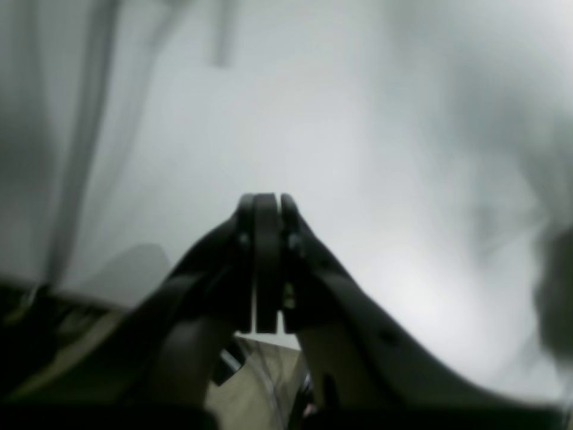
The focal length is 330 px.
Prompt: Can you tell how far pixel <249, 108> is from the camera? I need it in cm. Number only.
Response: 22.5

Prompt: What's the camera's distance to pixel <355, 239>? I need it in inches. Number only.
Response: 9.1

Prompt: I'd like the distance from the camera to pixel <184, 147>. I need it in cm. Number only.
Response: 21.5

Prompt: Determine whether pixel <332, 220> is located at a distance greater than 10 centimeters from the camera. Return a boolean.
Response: True

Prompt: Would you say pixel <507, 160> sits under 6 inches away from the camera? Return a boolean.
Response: False

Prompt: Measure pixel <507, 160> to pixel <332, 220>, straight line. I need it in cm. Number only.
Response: 14.5

